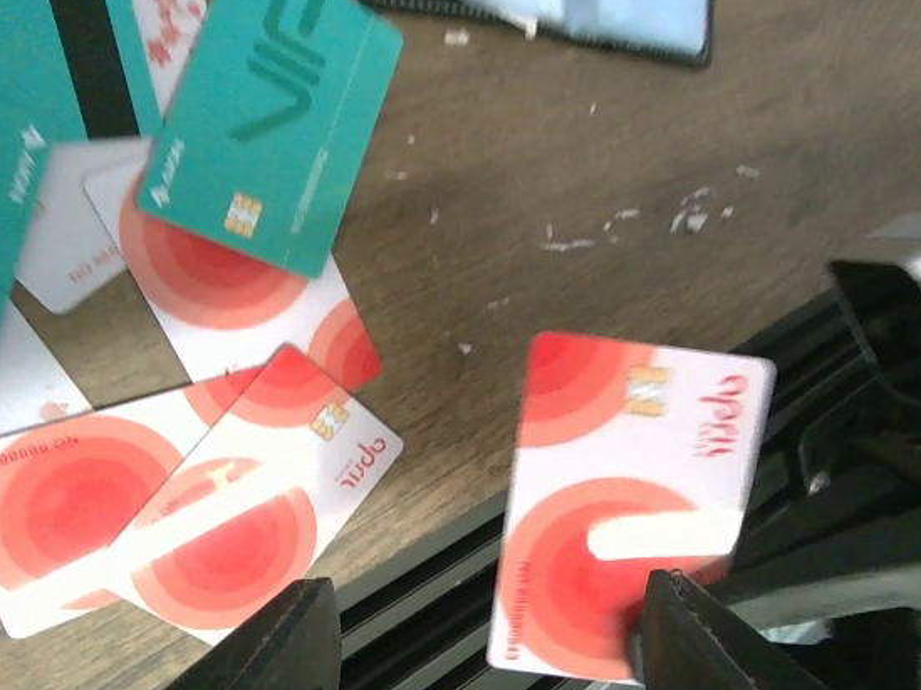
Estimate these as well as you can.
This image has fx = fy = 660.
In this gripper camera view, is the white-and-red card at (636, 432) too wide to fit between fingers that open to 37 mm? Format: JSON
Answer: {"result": true}
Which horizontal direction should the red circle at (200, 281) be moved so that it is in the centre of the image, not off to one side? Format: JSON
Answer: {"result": "right"}
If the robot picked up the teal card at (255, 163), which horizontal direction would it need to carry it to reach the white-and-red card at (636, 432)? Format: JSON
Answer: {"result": "right"}
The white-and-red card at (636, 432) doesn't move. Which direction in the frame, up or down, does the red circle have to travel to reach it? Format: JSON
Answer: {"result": "down"}
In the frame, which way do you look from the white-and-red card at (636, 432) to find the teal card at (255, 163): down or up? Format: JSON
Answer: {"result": "up"}
